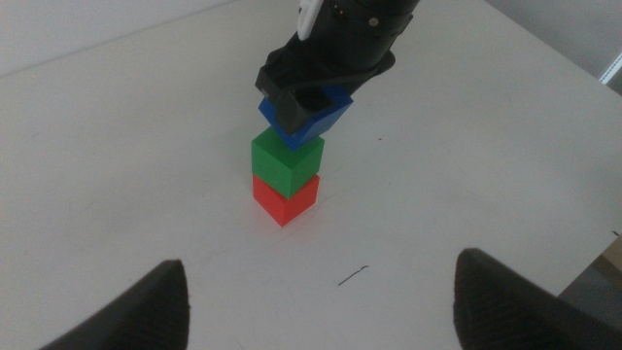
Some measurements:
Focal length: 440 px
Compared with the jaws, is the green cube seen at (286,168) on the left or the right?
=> left
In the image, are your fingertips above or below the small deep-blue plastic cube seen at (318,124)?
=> below
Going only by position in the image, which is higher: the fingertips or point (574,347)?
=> the fingertips
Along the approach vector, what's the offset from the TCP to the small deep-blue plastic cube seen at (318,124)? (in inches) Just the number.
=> 9.6
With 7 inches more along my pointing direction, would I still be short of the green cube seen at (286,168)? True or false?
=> true
